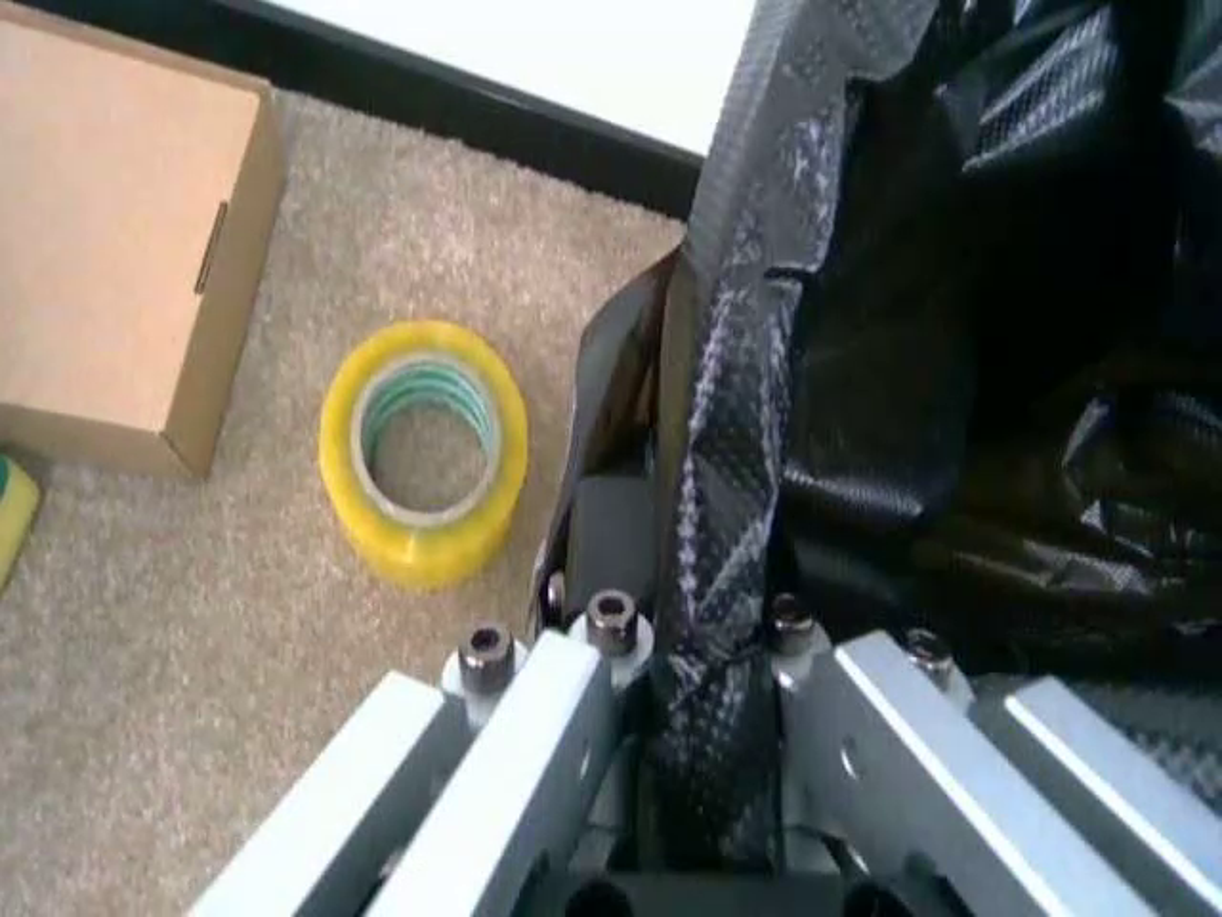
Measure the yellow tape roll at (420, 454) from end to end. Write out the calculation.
True span: about 12.0 cm
Edge pixels: (319, 454), (526, 454)
Span in the image = 526 - 319 = 207 px
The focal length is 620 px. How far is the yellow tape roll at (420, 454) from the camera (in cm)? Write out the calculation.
Distance from the camera = focal length * true span / span in the image = 620 * 12.0 / 207 = 35.9 cm
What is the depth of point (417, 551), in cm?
35.8
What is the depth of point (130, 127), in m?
0.368
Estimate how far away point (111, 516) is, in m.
0.347
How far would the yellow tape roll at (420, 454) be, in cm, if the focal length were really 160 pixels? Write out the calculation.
Distance from the camera = focal length * true span / span in the image = 160 * 12.0 / 207 = 9.3 cm
